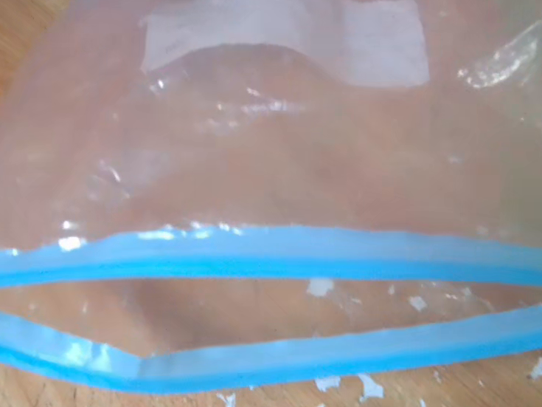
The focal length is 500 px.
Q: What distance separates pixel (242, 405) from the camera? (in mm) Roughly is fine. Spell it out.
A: one hundred seventy-four millimetres
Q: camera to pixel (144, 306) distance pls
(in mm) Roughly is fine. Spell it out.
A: two hundred millimetres
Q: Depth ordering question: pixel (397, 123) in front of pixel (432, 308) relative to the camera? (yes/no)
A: no
